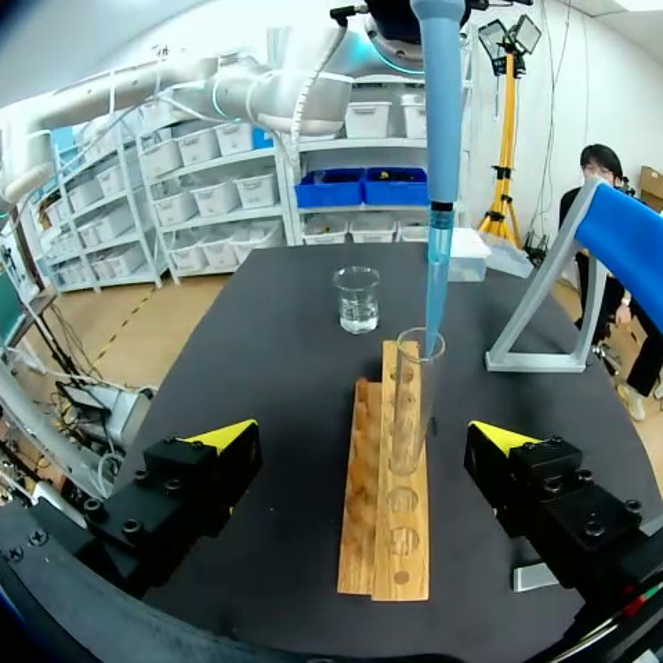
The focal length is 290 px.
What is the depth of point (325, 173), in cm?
200.9
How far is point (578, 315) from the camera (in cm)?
163.9
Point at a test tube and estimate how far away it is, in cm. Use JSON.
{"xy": [421, 397], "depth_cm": 13.5}
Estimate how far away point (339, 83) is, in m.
0.26
